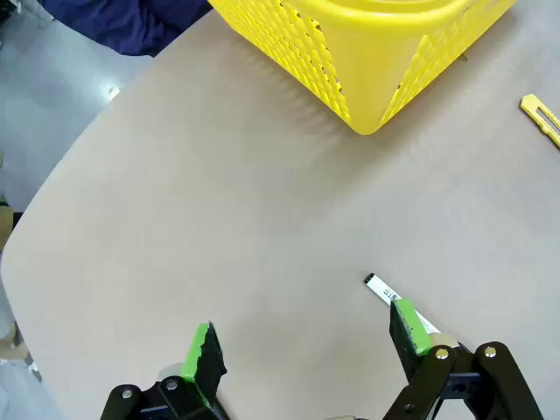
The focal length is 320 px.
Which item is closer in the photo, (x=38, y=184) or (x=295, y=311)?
(x=295, y=311)

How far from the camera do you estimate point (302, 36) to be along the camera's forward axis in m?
0.143

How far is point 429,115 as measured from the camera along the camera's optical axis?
24.2cm

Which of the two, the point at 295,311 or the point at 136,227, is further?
the point at 136,227

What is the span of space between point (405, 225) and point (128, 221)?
0.250m

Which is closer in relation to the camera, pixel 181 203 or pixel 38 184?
pixel 181 203

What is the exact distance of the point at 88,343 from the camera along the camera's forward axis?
0.276 metres

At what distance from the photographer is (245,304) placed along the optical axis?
250 mm

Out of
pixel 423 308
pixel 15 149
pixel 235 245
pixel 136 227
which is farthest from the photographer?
pixel 15 149

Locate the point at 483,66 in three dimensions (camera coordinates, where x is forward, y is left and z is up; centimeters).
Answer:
(23.7, -19.6, 14.2)

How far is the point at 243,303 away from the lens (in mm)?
250

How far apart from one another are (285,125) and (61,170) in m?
0.273

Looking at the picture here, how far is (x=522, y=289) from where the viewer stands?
0.674 feet

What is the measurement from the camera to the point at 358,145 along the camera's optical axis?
0.250m

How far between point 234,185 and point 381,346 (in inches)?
7.01

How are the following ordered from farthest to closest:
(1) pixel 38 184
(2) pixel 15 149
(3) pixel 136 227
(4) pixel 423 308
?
(2) pixel 15 149 > (1) pixel 38 184 > (3) pixel 136 227 > (4) pixel 423 308

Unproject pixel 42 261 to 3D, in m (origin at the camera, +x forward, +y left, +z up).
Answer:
(0.305, 0.288, -0.058)

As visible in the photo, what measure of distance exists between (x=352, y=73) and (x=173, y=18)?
44.4 centimetres

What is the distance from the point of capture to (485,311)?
8.29 inches

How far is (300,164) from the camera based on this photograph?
257 millimetres

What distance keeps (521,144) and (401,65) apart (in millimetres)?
197

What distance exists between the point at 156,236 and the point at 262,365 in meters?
0.147

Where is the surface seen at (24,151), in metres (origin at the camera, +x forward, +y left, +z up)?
(1.569, 1.685, 0.407)
